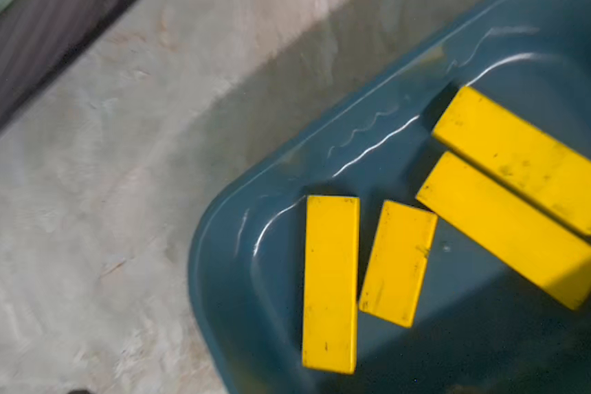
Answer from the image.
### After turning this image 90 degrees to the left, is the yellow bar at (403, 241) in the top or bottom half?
top

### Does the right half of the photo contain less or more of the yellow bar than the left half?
more

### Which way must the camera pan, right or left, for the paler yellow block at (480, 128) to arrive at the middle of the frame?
right

